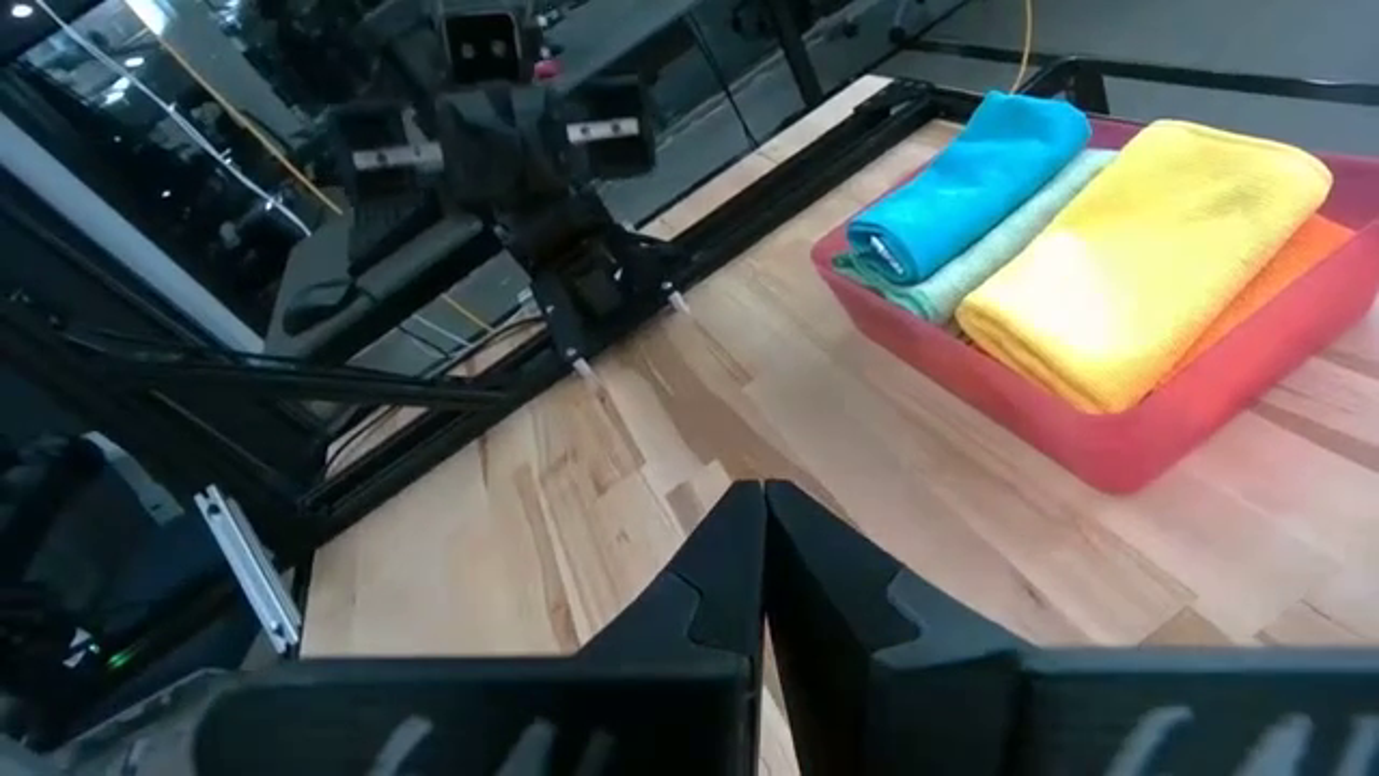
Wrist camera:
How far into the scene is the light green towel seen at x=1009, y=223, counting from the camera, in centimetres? Roughly 41.7 centimetres.
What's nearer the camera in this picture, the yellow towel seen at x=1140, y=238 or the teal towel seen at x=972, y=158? The yellow towel.
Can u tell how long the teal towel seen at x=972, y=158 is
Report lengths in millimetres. Roughly 157 millimetres.
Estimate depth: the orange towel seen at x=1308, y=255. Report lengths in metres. Roughly 0.327 metres.
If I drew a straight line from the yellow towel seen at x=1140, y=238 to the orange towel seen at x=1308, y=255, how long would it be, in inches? Roughly 2.8 inches.
